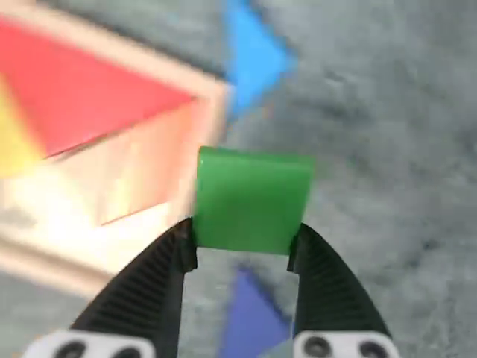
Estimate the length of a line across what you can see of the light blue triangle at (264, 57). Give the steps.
Physical size ≈ 2.5 cm
Opposite edges: (230, 59), (292, 57)
Size in pixels = √((292 − 230)² + (59 − 57)²) = 62 px
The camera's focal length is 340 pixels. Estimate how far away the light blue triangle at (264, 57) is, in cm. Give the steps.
Depth = focal length × physical size ÷ size in pixels = 340 × 2.5 ÷ 62 = 13.7 cm
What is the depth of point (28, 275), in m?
0.161
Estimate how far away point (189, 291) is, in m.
0.174
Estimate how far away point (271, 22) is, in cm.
13.7
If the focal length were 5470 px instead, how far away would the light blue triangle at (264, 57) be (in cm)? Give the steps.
Depth = focal length × physical size ÷ size in pixels = 5470 × 2.5 ÷ 62 = 220.6 cm
